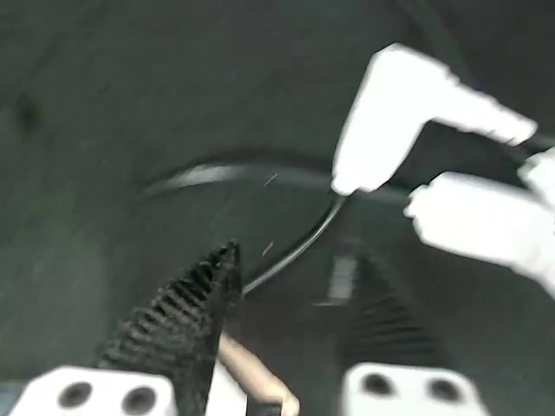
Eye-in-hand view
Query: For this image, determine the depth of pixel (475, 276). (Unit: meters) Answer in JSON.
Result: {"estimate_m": 0.193}
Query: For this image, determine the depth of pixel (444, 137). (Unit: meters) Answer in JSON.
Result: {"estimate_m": 0.163}
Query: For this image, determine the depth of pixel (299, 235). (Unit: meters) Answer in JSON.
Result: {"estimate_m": 0.187}
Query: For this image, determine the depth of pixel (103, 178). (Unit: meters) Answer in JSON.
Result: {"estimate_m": 0.178}
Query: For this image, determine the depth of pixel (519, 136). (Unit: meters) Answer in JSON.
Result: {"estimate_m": 0.159}
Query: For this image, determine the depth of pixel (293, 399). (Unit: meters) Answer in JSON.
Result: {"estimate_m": 0.233}
